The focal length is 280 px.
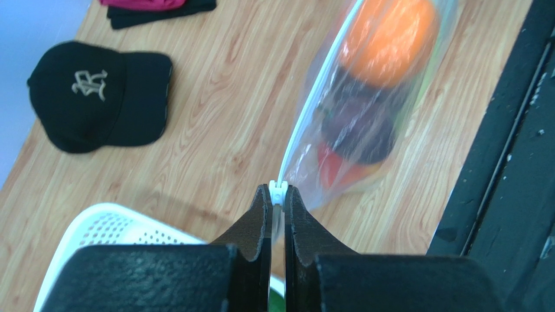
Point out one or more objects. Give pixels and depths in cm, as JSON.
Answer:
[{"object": "white zipper slider", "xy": [279, 190], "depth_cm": 13.3}]

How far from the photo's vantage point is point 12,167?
0.533 m

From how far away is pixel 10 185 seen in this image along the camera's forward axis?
1.734 feet

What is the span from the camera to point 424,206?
343mm

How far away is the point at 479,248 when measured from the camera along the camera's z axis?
12.65 inches

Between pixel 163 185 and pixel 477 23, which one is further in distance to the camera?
pixel 163 185

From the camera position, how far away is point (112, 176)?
47.1 centimetres

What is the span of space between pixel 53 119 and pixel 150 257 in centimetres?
50.4

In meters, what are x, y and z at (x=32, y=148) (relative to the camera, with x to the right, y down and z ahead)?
(-0.473, -0.020, 0.528)

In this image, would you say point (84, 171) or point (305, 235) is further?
point (84, 171)

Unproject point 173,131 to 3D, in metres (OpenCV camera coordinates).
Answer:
(-0.174, -0.045, 0.453)

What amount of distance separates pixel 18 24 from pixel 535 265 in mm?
806

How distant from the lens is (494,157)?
0.344 meters

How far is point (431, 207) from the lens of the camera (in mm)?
341

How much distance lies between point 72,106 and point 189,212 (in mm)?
232

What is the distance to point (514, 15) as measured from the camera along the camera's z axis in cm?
34.9

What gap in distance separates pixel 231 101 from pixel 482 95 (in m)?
0.338

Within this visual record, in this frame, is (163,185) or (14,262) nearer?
(163,185)
